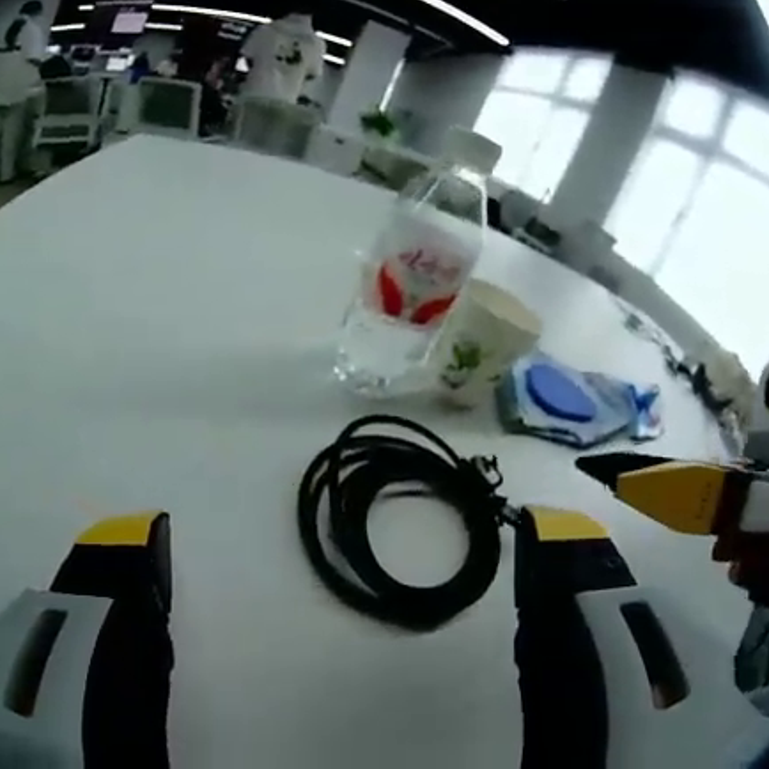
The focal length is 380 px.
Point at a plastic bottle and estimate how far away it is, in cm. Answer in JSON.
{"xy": [422, 259], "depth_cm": 18.8}
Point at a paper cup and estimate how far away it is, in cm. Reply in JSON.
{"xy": [489, 330], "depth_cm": 23.0}
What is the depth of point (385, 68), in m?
4.25
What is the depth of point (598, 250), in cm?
167.6
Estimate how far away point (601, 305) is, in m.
0.92
